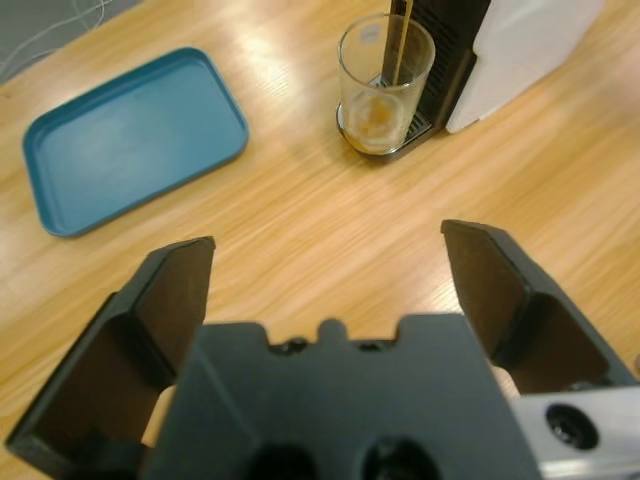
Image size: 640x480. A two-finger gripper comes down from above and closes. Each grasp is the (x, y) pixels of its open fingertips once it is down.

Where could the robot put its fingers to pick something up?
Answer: [[153, 182], [163, 204]]

